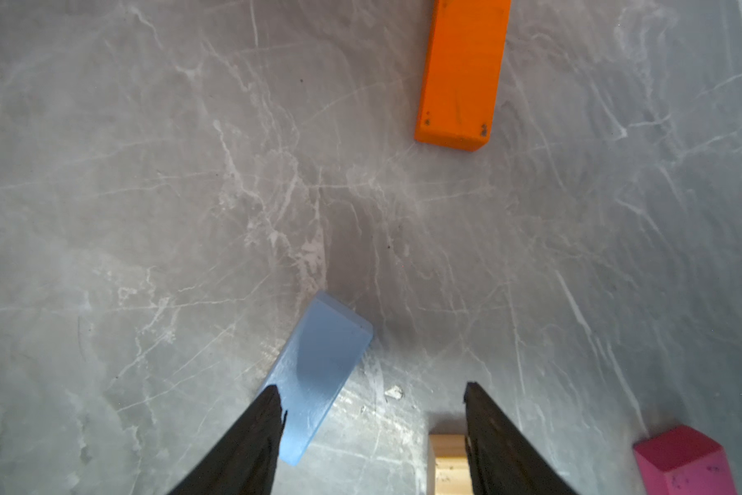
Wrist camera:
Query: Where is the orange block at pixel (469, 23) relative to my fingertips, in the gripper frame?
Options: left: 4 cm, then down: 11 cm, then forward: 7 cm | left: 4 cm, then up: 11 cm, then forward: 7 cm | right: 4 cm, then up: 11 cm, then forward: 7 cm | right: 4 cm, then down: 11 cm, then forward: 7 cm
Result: right: 4 cm, then up: 11 cm, then forward: 7 cm
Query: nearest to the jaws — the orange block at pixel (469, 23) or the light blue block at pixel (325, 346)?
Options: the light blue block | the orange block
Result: the light blue block
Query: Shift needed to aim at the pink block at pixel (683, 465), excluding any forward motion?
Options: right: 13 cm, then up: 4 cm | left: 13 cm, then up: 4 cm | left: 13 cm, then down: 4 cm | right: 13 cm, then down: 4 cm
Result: right: 13 cm, then down: 4 cm
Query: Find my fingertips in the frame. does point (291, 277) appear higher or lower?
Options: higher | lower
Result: higher
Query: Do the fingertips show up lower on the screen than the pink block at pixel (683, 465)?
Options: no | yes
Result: no
